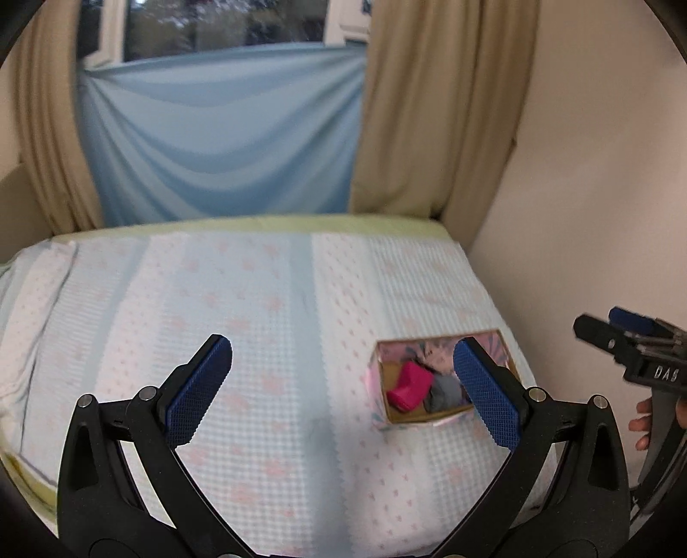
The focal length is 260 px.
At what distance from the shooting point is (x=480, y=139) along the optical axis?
0.73 m

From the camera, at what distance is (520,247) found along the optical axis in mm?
740

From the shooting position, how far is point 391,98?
0.61 metres

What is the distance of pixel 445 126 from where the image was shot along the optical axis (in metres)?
0.65

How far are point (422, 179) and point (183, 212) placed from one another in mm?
900

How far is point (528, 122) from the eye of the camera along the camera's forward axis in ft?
1.95

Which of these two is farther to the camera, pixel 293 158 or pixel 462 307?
pixel 293 158

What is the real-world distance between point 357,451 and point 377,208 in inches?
29.58

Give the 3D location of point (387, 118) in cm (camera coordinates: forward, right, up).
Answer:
(66.5, 13.0, 44.4)

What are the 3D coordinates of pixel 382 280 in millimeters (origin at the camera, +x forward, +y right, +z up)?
(687, 104, -25)

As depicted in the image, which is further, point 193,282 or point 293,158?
point 293,158

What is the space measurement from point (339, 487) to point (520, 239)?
34.04 inches

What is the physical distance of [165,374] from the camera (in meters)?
0.44

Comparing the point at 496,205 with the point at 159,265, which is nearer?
the point at 159,265

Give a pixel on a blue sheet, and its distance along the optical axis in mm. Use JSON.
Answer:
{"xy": [223, 142], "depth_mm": 758}

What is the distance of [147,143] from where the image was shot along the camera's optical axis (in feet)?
2.17

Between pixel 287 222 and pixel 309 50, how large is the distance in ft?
1.88

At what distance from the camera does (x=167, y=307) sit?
1.824 feet
